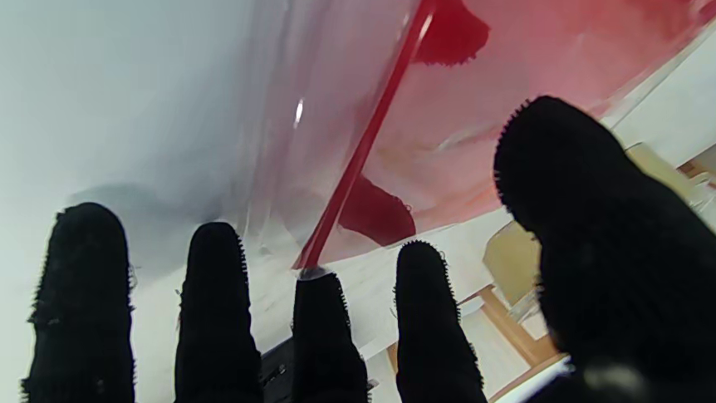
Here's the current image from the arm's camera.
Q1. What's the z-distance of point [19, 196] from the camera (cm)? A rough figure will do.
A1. 10cm.

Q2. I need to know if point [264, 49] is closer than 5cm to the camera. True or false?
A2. False.

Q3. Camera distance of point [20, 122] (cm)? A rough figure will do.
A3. 9cm.

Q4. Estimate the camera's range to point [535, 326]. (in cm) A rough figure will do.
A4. 57cm.

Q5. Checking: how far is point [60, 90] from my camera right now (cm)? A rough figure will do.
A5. 9cm.

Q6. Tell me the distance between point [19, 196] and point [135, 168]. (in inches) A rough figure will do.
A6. 1in.

